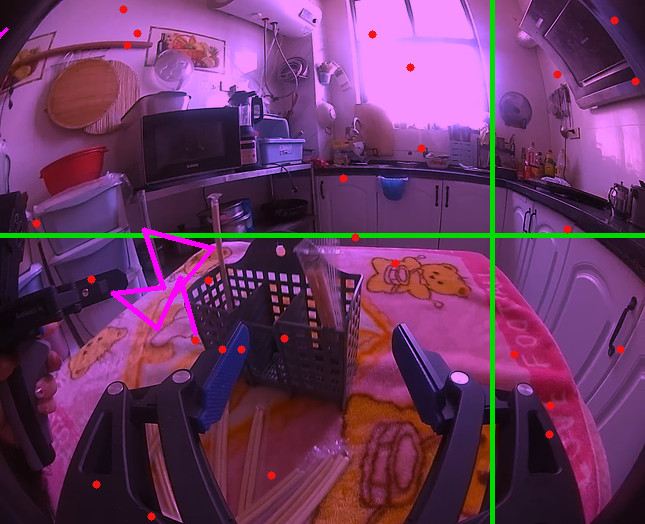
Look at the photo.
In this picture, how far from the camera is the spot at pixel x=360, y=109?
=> 176 cm
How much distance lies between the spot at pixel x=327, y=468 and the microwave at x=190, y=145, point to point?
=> 97 cm
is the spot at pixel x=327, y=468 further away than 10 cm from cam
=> yes
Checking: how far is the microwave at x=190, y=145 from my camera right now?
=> 74 cm
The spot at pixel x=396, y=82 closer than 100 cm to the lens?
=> no
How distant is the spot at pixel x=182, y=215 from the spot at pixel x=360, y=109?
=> 161 cm
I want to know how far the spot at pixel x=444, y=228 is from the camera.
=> 137 cm
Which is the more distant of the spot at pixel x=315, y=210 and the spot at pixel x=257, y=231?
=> the spot at pixel x=315, y=210
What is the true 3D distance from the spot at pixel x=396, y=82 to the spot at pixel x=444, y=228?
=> 138 cm
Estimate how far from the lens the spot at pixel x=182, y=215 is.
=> 118 cm
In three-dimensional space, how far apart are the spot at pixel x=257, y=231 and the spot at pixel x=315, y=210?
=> 51 cm
